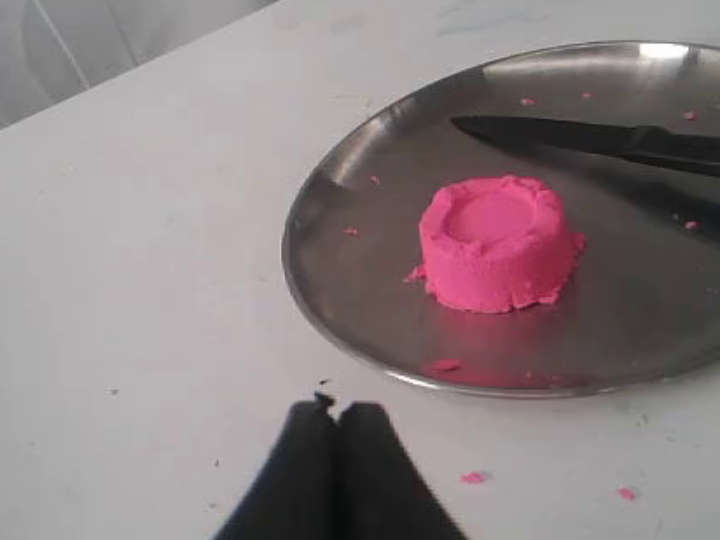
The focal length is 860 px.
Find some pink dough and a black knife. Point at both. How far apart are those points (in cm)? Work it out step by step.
Pink dough: pixel (500, 242), depth ≈ 35.0 cm
Black knife: pixel (678, 156), depth ≈ 36.9 cm
Gap across the image ≈ 8.7 cm
Depth gap = 36.9 − 35.0 = 1.9 cm
Total distance = √(gap across the image² + depth gap²) = √(8.7² + 1.9²) = 8.9 cm
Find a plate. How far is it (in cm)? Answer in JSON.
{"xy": [346, 292], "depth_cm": 39.3}
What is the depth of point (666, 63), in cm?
46.1
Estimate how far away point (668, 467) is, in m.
0.277
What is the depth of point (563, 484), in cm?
28.3
